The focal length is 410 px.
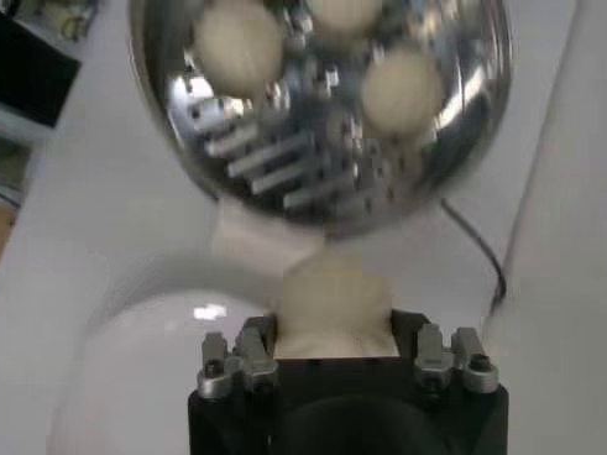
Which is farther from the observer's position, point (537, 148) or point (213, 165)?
point (537, 148)

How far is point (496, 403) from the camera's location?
14.0 centimetres

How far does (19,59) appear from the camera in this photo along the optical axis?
0.88 metres

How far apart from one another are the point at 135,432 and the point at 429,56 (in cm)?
50.9

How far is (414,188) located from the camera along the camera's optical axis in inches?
14.17

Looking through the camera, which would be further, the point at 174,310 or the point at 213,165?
the point at 174,310

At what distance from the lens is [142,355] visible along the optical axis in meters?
0.48

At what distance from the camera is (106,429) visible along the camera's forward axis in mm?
475

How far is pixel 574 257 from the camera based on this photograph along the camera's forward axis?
46.7cm

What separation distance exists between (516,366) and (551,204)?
0.22 m

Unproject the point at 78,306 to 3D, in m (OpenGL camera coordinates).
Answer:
(-0.261, -0.092, -0.489)

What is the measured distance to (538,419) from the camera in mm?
425

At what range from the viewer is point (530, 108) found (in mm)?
544

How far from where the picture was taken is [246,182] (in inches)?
14.48

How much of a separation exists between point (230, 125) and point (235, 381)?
265 millimetres

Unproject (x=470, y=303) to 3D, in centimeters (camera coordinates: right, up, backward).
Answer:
(22.0, -10.0, -52.4)

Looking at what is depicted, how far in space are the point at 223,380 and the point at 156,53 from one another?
293 millimetres

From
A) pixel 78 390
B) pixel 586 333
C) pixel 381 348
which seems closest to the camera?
pixel 381 348

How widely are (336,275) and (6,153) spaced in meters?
1.17

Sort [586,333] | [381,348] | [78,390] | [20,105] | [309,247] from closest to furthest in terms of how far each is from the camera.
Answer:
[381,348], [309,247], [586,333], [78,390], [20,105]

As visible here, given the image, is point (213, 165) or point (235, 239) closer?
point (235, 239)

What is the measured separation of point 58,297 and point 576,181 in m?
0.68

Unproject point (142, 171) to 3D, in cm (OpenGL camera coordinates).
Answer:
(-19.4, 6.8, -50.9)
